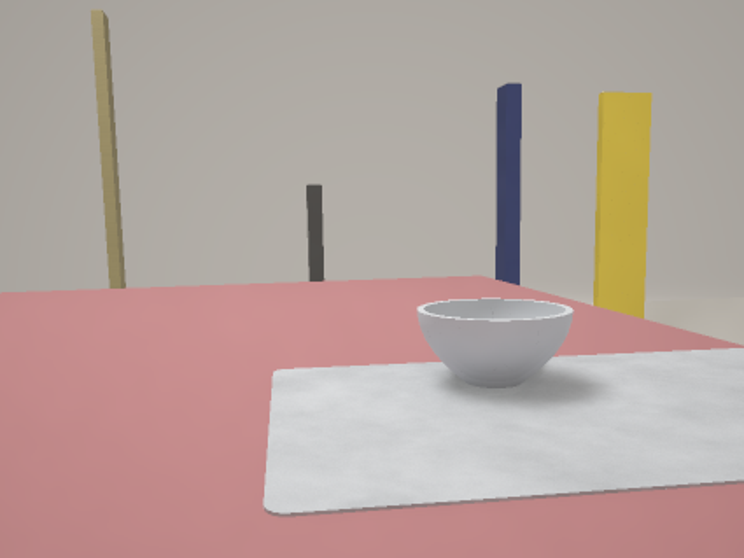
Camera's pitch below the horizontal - 6 deg
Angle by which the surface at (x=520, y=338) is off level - 73 deg
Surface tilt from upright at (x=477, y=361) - 36 deg
